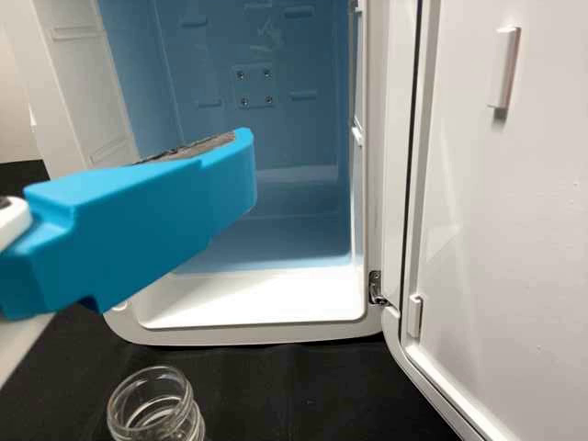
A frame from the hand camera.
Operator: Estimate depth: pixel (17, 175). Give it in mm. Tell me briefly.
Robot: Roughly 982 millimetres from the viewpoint.
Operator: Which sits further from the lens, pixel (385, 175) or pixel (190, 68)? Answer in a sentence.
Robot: I think pixel (190, 68).
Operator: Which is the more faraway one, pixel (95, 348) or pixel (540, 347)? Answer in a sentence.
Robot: I'd go with pixel (95, 348).
